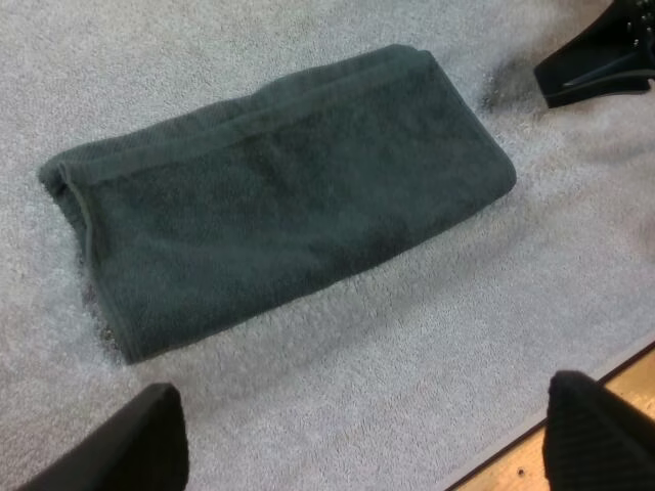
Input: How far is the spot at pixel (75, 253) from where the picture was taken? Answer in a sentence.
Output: The range from the camera to the spot at pixel (75, 253) is 37.6 centimetres.
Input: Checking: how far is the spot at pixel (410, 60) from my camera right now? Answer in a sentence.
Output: The camera's distance to the spot at pixel (410, 60) comes out to 48.2 centimetres.
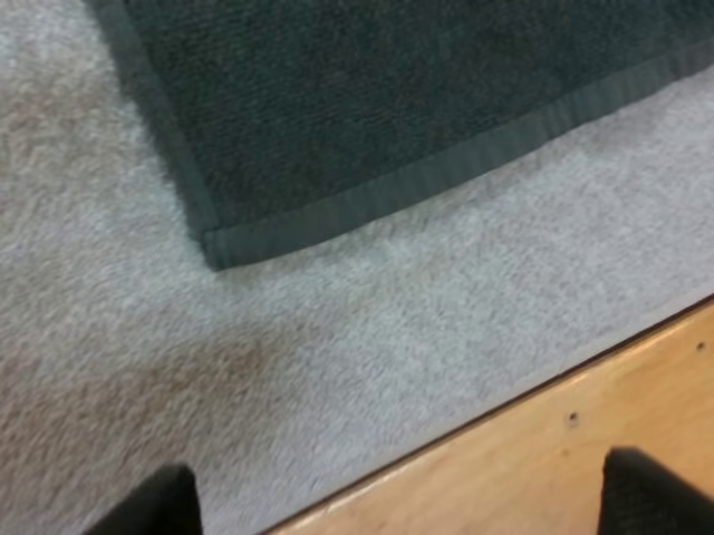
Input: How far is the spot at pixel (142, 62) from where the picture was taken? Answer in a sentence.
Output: The range from the camera to the spot at pixel (142, 62) is 20.1 centimetres.
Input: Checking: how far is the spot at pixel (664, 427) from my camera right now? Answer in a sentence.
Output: The camera's distance to the spot at pixel (664, 427) comes out to 29.8 centimetres.
